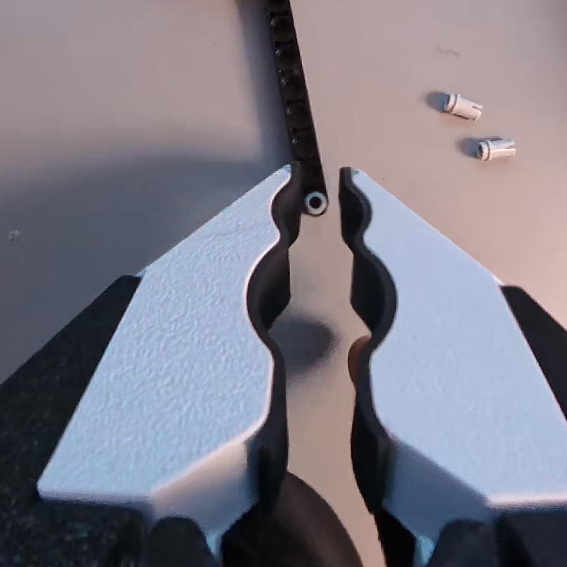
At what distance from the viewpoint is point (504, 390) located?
0.076 metres

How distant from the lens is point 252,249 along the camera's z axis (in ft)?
0.338

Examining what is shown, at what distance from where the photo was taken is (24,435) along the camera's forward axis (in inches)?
2.94

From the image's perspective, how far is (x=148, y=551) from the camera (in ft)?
0.207

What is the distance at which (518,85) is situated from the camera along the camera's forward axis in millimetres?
154

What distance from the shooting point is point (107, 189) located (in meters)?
0.162

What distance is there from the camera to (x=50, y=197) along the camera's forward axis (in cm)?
16.3
